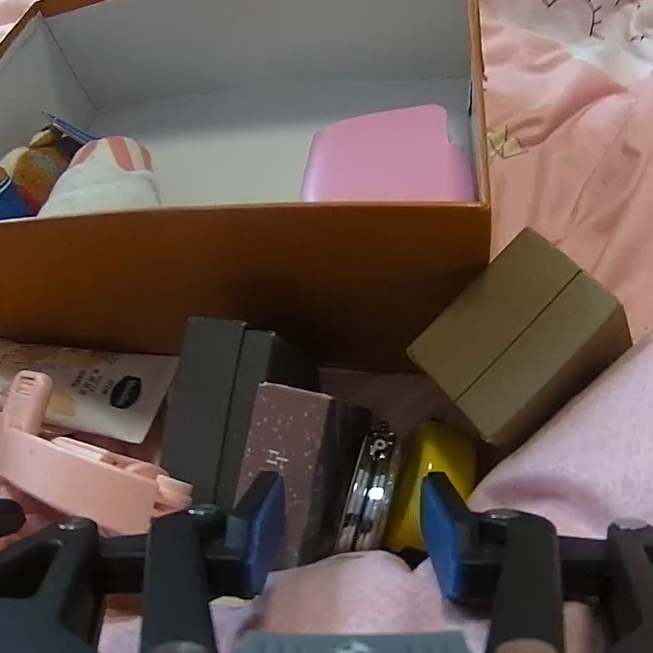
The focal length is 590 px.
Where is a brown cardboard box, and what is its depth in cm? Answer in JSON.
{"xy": [532, 329], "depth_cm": 17.4}
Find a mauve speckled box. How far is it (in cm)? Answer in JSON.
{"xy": [305, 435], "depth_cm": 16.9}
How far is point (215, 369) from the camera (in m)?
0.19
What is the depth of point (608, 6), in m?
0.38
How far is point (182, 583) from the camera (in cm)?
7.1
